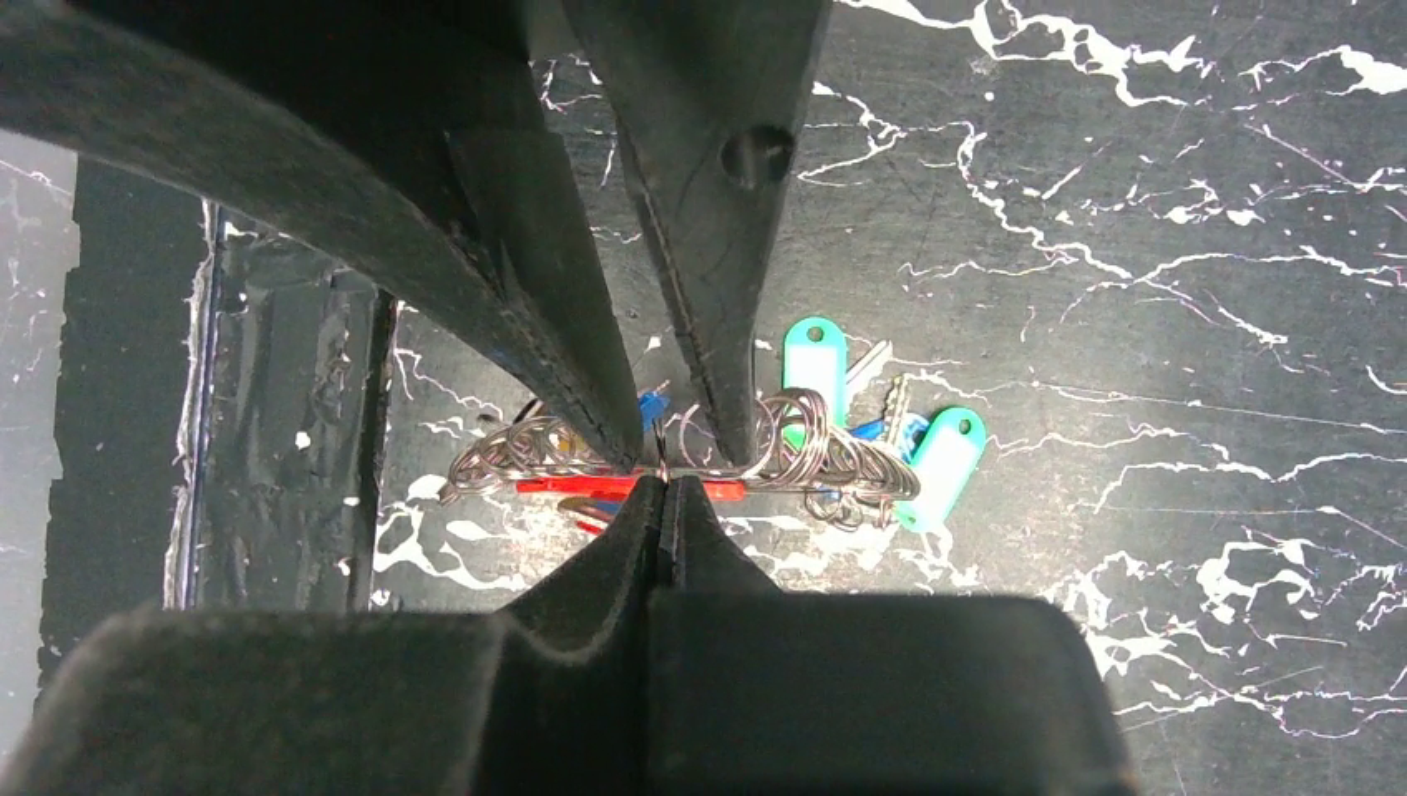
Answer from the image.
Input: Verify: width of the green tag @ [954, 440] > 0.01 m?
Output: Yes.
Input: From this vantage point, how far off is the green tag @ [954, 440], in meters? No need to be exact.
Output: 0.26 m.
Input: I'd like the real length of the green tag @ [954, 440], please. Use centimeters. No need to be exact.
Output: 5 cm.
